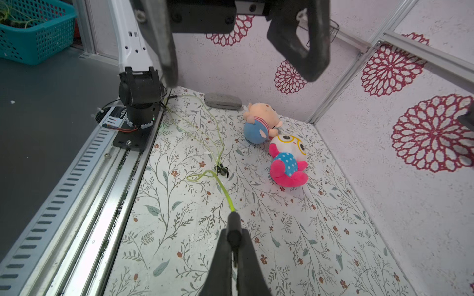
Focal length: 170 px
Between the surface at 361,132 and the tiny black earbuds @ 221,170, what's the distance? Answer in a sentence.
The distance separating the surface at 361,132 and the tiny black earbuds @ 221,170 is roughly 60.3 cm.
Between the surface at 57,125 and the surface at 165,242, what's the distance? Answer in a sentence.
The distance separating the surface at 57,125 and the surface at 165,242 is roughly 36.2 cm.
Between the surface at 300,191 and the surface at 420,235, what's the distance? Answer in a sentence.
The distance separating the surface at 300,191 and the surface at 420,235 is roughly 34.7 cm.
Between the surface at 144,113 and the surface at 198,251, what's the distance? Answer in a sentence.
The distance separating the surface at 144,113 and the surface at 198,251 is roughly 32.9 cm.
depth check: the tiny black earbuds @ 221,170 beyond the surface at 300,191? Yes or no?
no
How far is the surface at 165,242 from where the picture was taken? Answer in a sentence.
The surface at 165,242 is at a depth of 31.1 cm.
